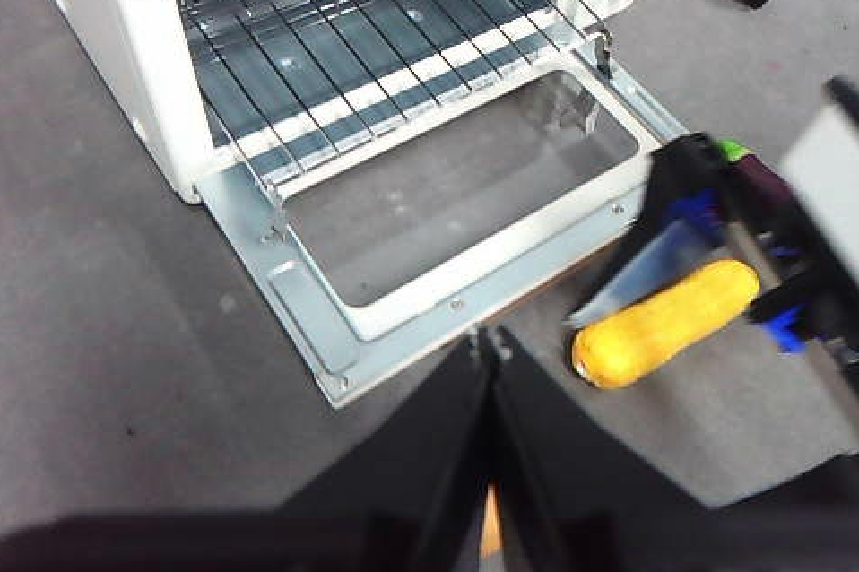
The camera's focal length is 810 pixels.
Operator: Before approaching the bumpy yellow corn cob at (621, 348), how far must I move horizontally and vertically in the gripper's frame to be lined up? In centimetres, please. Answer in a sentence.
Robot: To line the gripper up with the bumpy yellow corn cob at (621, 348) in its own frame, it should move 7.2 cm to the right and 16.9 cm down.
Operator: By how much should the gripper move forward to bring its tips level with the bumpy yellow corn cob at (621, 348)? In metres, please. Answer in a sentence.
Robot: Only counting the approach direction, the bumpy yellow corn cob at (621, 348) is forward of the fingertip plane by 0.286 m.
